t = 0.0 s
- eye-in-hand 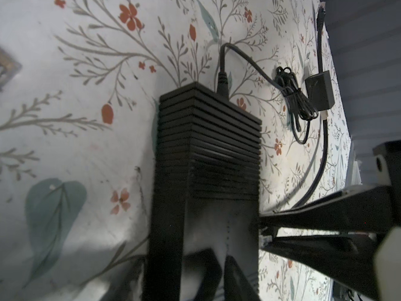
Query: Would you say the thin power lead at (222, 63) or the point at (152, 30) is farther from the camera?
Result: The thin power lead at (222, 63), by depth.
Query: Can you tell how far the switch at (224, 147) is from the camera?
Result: Roughly 109 mm.
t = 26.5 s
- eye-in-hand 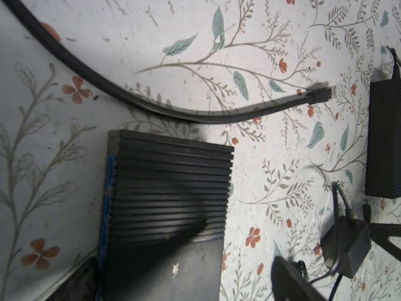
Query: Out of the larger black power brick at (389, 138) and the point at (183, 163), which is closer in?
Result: That would be the point at (183, 163).
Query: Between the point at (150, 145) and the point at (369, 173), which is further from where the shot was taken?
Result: The point at (369, 173), by depth.
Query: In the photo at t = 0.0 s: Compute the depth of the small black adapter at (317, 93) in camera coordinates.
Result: Around 308 mm.
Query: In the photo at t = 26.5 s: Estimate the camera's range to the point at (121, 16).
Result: 108 mm or so.
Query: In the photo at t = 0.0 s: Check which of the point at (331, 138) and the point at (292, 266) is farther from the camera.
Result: the point at (331, 138)
